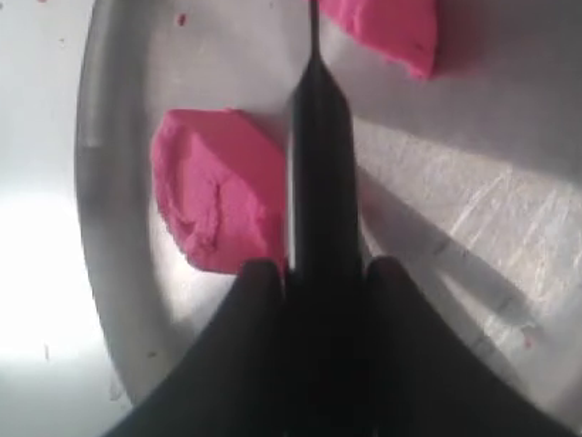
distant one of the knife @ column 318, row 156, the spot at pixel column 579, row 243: the spot at pixel column 579, row 243
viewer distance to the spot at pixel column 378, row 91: 0.214m
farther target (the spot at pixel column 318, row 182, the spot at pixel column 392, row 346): the spot at pixel column 318, row 182
